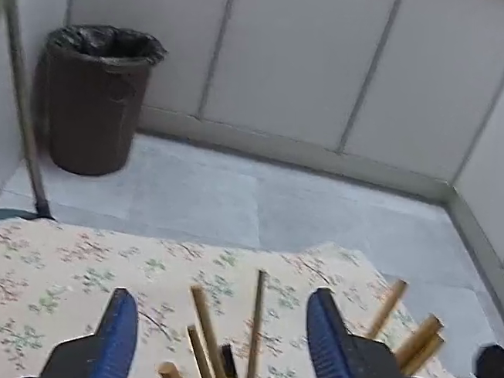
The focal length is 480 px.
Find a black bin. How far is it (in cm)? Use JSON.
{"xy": [98, 69], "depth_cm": 93.9}
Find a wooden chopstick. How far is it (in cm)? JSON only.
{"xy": [170, 376], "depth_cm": 20.7}
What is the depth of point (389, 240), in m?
1.205
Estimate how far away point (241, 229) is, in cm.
109.9
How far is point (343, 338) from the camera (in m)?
0.100
